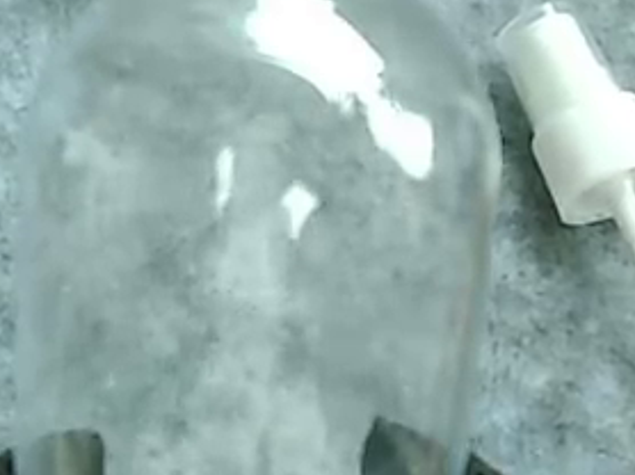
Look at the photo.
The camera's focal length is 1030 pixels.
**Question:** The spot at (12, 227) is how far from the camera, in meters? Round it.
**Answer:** 0.19 m

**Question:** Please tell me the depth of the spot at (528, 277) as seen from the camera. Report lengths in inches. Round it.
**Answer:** 8 in

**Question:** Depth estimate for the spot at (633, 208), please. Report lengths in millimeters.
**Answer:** 197 mm

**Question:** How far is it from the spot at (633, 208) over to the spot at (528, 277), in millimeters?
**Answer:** 23 mm

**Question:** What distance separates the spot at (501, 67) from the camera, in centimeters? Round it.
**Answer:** 22 cm

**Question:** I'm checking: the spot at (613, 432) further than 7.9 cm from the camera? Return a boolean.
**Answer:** true

